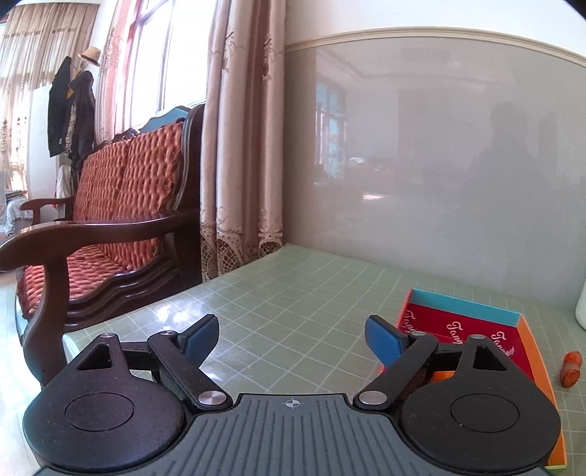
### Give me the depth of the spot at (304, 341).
31 cm

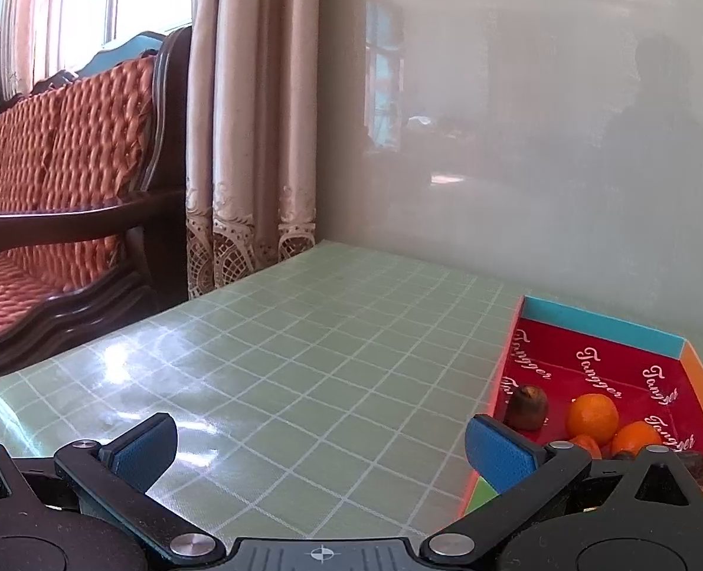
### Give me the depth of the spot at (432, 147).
62 cm

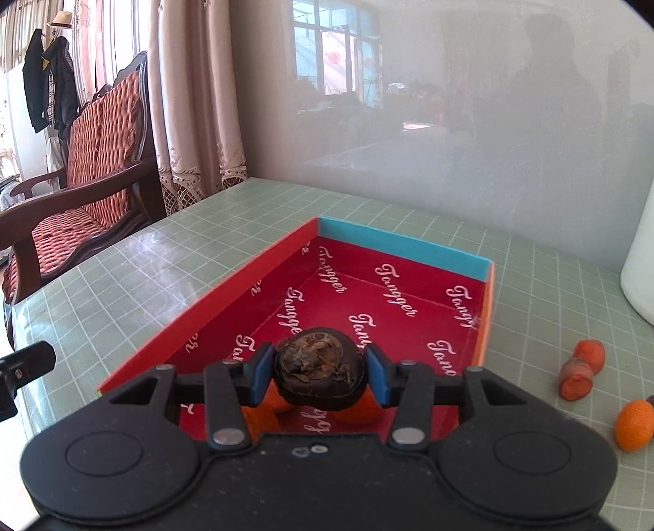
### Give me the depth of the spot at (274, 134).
58 cm

